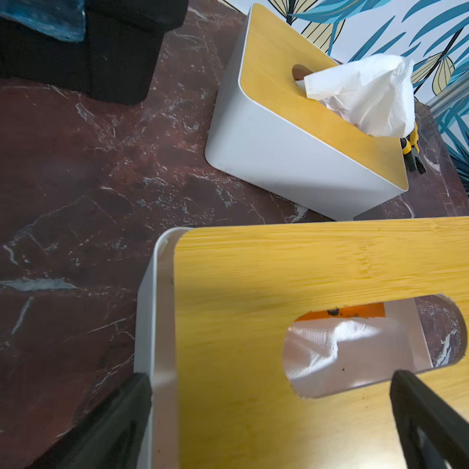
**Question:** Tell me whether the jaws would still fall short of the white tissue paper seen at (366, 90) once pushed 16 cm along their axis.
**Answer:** Yes.

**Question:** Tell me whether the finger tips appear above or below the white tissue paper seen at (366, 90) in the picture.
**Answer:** Below.

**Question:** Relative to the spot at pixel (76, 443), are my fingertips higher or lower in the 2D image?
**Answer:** Higher.

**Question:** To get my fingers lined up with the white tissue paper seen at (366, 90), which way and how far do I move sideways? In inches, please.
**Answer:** 3.4 in right.

